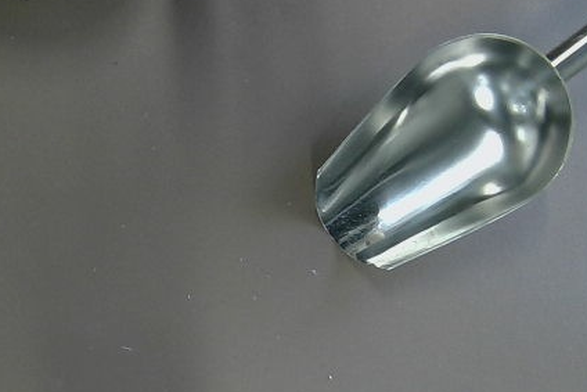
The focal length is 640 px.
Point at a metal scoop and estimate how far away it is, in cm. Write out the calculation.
Location: (446, 153)
Endpoints: (462, 37), (566, 155)
Span in the image = sqrt((566 - 462)**2 + (155 - 37)**2) = 157 px
Actual span ~ 8.9 cm
Distance = focal length * actual span / span in the image = 640 * 8.9 / 157 = 36.3 cm
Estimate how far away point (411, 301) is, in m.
0.38
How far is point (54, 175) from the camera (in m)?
0.38
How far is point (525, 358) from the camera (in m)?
0.39
